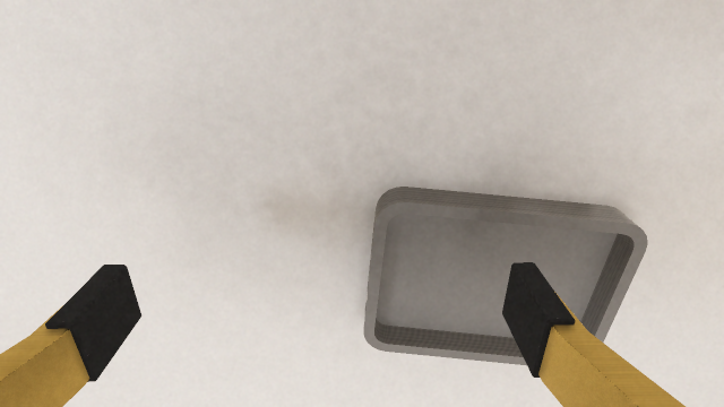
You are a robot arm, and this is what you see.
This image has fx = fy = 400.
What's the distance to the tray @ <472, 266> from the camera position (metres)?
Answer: That's 0.168 m.
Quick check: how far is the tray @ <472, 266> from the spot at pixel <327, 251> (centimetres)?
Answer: It's about 6.2 cm.
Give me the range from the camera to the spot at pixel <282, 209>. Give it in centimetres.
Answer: It's roughly 16.4 cm from the lens.
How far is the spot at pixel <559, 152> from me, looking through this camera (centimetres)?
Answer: I'd estimate 14.7 cm.
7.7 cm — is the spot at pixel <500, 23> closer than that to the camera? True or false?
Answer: false
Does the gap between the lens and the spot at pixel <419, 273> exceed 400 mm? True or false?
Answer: false
